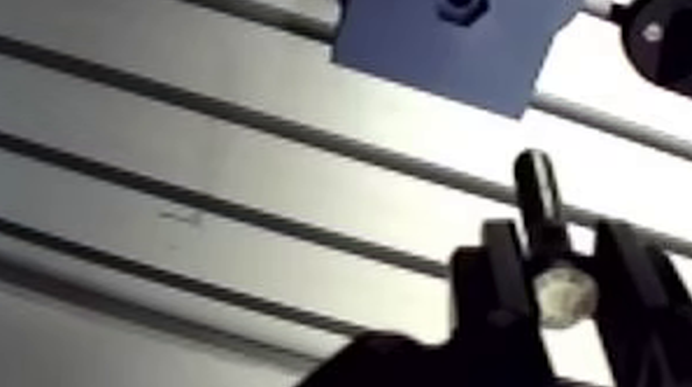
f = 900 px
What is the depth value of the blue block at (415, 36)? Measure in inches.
12.3 in
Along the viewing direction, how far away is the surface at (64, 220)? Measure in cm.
44.0 cm
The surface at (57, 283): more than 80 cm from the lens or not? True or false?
False
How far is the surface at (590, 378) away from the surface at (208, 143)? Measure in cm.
24.0 cm
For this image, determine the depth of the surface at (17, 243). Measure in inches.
17.7 in
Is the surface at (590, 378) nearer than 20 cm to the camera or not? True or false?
False
